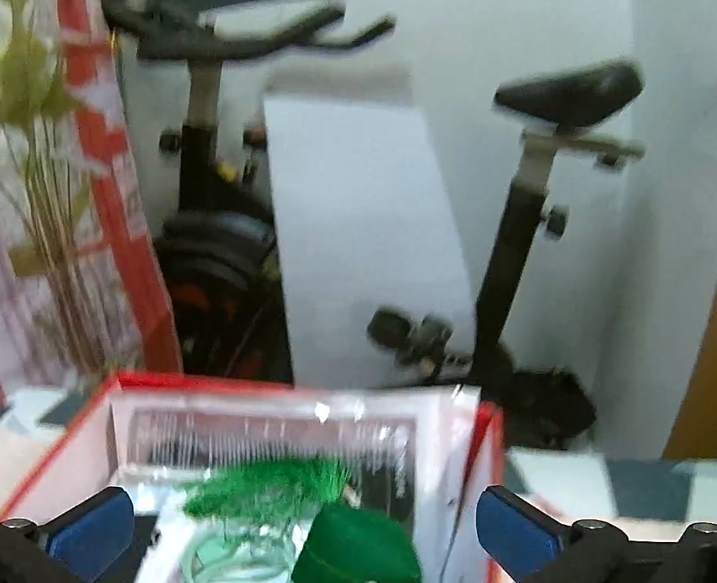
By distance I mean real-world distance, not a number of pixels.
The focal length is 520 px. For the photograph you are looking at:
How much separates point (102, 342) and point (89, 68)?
457 millimetres

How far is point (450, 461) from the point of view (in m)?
0.344

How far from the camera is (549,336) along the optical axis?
4.078 feet

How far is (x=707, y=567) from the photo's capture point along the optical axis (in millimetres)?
68

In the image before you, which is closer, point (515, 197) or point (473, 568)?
point (473, 568)

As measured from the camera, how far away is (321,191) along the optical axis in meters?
0.920

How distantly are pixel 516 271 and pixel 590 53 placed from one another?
0.517 m

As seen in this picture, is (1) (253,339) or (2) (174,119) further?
(1) (253,339)

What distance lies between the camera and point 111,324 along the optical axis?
81.2cm

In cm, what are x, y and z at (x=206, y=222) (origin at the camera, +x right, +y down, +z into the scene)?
(-28.7, -13.7, 97.9)

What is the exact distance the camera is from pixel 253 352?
42.24 inches

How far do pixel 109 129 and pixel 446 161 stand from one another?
67.6 centimetres

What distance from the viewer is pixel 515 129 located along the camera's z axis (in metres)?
1.053

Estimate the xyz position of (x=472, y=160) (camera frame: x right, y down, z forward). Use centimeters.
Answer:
(24.5, -28.4, 109.6)

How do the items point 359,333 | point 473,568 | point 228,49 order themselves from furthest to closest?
point 359,333, point 228,49, point 473,568

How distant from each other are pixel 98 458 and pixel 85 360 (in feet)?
1.476

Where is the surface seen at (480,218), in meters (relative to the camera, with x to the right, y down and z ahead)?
(0.267, -0.165, 1.138)

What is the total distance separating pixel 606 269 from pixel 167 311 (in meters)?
0.957

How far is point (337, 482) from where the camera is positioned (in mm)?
333

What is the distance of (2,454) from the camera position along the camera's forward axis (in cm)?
49.9

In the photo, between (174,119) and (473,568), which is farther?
(174,119)

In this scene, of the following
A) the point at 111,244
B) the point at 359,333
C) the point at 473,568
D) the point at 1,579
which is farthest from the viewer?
the point at 359,333

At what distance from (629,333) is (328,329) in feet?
2.062
